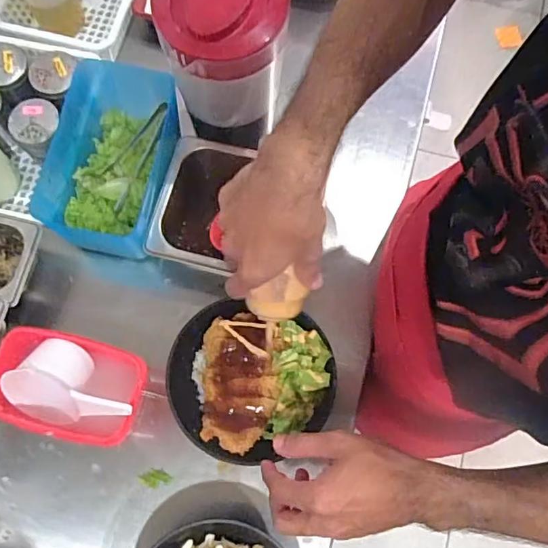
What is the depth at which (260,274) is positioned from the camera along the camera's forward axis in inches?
16.89

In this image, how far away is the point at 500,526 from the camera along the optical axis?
0.401m

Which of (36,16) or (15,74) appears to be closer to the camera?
(15,74)

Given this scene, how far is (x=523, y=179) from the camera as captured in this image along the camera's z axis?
1.081ft

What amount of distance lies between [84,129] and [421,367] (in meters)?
0.504

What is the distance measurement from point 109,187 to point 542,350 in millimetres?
533

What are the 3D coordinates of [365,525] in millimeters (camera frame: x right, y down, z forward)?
(76, 212, 420)

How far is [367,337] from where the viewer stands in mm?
657

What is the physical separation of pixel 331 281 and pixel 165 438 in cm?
29.2

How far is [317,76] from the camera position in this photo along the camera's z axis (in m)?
0.390

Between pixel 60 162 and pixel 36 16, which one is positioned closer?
pixel 60 162

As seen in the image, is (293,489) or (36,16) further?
(36,16)

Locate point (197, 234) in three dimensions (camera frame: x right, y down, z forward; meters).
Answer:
(-0.105, -0.052, 0.703)

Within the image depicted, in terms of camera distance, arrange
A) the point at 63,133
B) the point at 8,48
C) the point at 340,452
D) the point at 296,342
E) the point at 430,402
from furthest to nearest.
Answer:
the point at 8,48 → the point at 63,133 → the point at 296,342 → the point at 430,402 → the point at 340,452

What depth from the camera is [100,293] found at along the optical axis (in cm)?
67.4

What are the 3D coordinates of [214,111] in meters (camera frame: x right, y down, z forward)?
(-0.075, -0.202, 0.660)

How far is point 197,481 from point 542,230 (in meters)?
0.454

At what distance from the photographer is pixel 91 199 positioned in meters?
0.658

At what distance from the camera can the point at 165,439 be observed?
24.57 inches

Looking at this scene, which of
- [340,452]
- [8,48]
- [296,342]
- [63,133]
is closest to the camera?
[340,452]

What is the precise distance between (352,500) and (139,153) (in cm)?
51.9

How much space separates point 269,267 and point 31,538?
1.488 feet

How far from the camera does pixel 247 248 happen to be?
16.67 inches
